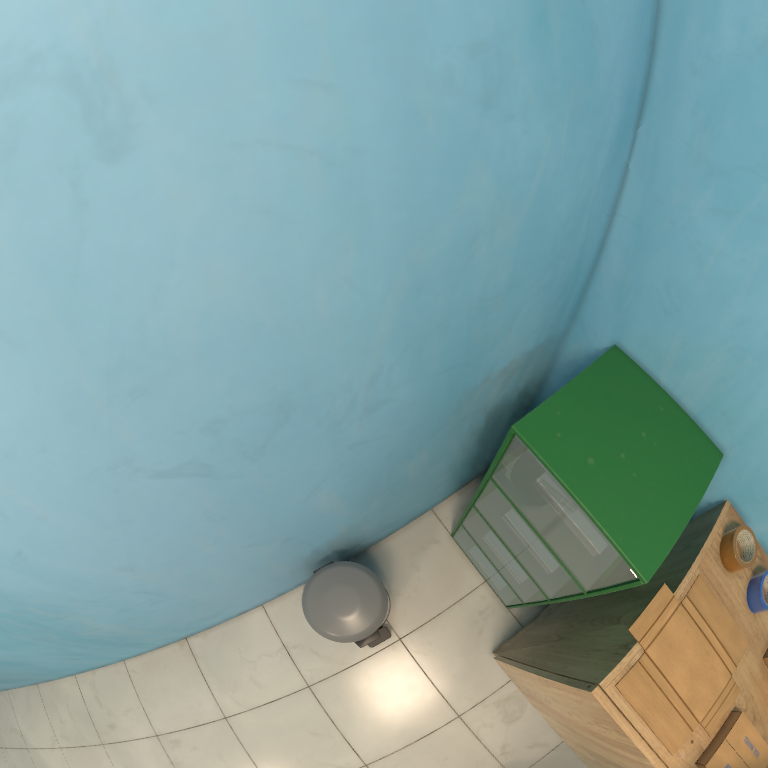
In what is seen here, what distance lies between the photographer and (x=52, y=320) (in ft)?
0.642

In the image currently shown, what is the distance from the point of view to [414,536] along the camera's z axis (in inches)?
51.83

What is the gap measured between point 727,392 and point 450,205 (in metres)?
0.683

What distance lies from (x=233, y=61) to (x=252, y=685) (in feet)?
5.350

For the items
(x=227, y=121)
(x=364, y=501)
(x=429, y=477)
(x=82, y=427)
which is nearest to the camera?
(x=227, y=121)

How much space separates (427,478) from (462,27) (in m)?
1.029

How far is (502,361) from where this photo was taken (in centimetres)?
73.8

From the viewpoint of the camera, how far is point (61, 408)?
24.5 cm

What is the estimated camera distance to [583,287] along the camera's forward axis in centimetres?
73.2

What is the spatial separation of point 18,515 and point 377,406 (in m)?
0.585

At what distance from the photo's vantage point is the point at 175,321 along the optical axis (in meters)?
0.276

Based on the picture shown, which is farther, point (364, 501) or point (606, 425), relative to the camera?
point (364, 501)

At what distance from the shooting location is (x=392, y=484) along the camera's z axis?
34.90 inches

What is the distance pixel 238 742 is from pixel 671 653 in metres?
1.463

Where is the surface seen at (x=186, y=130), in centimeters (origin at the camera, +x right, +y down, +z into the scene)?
(-13.8, -17.7, 17.5)

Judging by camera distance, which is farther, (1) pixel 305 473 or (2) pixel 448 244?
(1) pixel 305 473

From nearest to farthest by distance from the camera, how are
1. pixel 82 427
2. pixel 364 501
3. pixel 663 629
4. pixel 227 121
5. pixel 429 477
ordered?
pixel 227 121, pixel 82 427, pixel 663 629, pixel 364 501, pixel 429 477

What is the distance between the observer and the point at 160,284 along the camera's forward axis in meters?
0.245

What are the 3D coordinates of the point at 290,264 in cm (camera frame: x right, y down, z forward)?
(-8.7, -11.2, 30.9)

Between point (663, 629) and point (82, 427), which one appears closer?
point (82, 427)

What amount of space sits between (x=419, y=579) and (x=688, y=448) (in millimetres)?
1038

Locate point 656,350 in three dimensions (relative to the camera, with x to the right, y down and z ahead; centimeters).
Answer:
(61.1, -7.5, 62.5)

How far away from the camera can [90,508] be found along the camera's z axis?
0.344 meters
